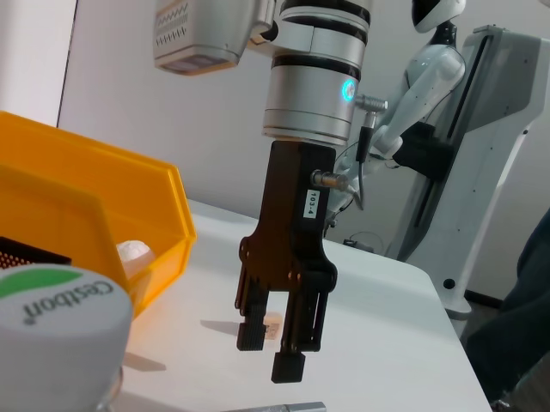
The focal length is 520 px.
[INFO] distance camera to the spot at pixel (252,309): 14 inches.
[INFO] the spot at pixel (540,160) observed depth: 107 inches.
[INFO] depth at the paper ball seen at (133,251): 18 inches.
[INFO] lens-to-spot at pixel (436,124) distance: 79 inches.
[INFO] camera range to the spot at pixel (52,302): 4 inches.
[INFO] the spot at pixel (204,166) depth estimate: 33 inches.
